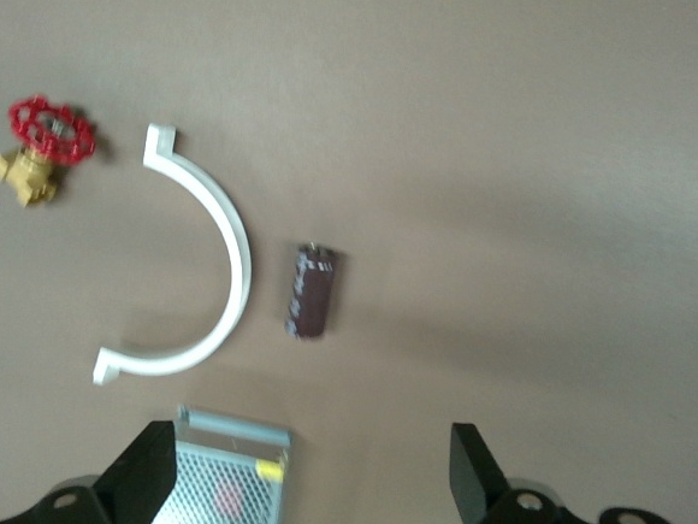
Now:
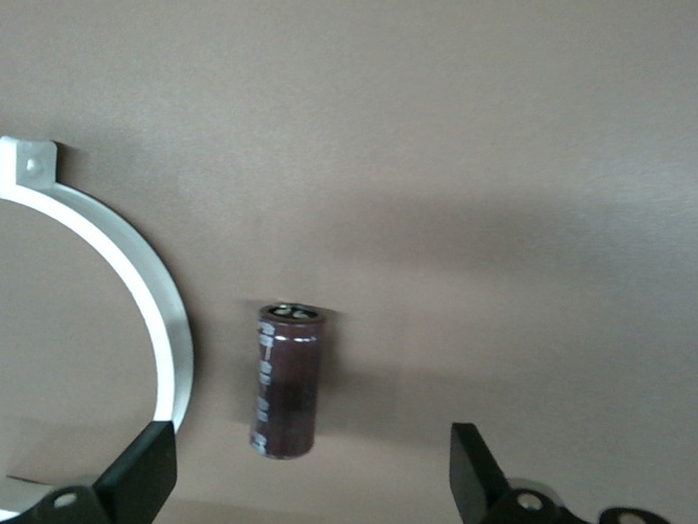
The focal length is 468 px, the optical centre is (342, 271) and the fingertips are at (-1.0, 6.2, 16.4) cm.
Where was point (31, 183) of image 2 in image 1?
[163, 155]
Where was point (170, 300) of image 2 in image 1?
[241, 237]
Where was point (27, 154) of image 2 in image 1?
[162, 135]
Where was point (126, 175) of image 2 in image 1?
[218, 153]
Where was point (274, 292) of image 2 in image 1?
[307, 237]
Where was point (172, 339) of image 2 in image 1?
[242, 261]
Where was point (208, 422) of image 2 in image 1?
[257, 317]
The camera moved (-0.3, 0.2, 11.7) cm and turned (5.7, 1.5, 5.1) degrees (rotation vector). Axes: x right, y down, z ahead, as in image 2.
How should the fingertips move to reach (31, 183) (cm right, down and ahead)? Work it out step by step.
Same point in image 1: (163, 155)
Lens distortion: small
With the camera's turn undone = (163, 155) rotated by (-5.7, -1.5, -5.1) degrees = (145, 219)
Shift in x = 145 - 31 = 114 px
Pixels from centre = 145 - 342 = -197 px
Depth = (focal length * move right - pixels from centre * move ahead) / shift = (468 * (-0.3) - (-197) * 11.7) / 114 = (-140.4 - (-2304.9)) / 114 = 2164.5 / 114 = 19.0 cm
Right of the camera = (x - centre x) * depth / focal length = (31 - 342) * 19.0 / 468 = -12.6 cm
Down from the camera = (y - centre y) * depth / focal length = (183 - 271) * 19.0 / 468 = -3.6 cm
From the fingertips = (right, down, depth) - fingertips = (-12.6, -3.6, 19.0) - (-1.0, 6.2, 16.4) = (-11.6, -9.8, 2.6) cm
Between the fingers? no
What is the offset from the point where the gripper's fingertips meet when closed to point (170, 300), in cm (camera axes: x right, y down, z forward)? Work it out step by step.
Same point in image 1: (241, 237)
Lens distortion: small
With the camera's turn undone = (241, 237) rotated by (-5.7, -1.5, -5.1) degrees = (228, 293)
Shift in x = 228 - 170 = 58 px
Pixels from centre = 228 - 342 = -114 px
Depth = (focal length * move right - pixels from centre * move ahead) / shift = (468 * (-0.3) - (-114) * 11.7) / 58 = (-140.4 - (-1333.8)) / 58 = 1193.4 / 58 = 20.6 cm
Right of the camera = (x - centre x) * depth / focal length = (170 - 342) * 20.6 / 468 = -7.6 cm
Down from the camera = (y - centre y) * depth / focal length = (300 - 271) * 20.6 / 468 = 1.3 cm
From the fingertips = (right, down, depth) - fingertips = (-7.6, 1.3, 20.6) - (-1.0, 6.2, 16.4) = (-6.6, -4.9, 4.2) cm
Between the fingers? no
